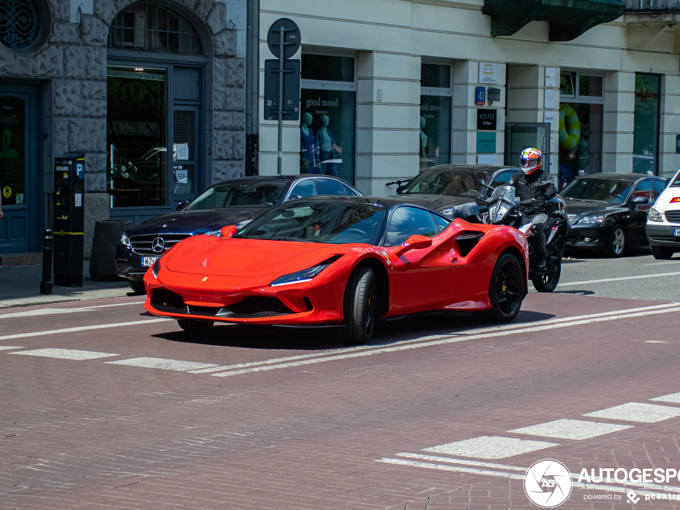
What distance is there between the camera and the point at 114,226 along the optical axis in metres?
14.6

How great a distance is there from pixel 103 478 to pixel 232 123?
51.8 ft

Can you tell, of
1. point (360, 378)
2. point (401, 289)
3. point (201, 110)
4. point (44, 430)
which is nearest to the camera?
point (44, 430)

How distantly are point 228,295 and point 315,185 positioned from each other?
6.37 meters

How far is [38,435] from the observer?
5.97 meters

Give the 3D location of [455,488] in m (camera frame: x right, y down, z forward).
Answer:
(0.53, 1.07, 4.99)

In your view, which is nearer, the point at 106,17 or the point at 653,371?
the point at 653,371

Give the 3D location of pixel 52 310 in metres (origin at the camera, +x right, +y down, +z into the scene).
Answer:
(-3.14, 0.60, 11.94)

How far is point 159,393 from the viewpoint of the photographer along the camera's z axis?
278 inches

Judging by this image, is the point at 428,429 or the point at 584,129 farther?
the point at 584,129

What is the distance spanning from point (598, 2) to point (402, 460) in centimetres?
2319

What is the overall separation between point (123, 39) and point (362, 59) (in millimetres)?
6118

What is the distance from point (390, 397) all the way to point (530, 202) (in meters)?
7.02

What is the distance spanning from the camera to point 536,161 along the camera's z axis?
1389cm

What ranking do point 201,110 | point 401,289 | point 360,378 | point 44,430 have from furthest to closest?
1. point 201,110
2. point 401,289
3. point 360,378
4. point 44,430

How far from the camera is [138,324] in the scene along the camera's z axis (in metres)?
10.5

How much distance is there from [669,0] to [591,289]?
58.8 ft

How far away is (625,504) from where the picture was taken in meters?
4.79

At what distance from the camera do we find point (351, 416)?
6531mm

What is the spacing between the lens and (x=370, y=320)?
30.2 feet

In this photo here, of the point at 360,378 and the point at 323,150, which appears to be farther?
the point at 323,150

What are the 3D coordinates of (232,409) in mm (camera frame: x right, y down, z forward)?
(-652, 939, 6621)

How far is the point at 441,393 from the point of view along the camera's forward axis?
7.27 meters
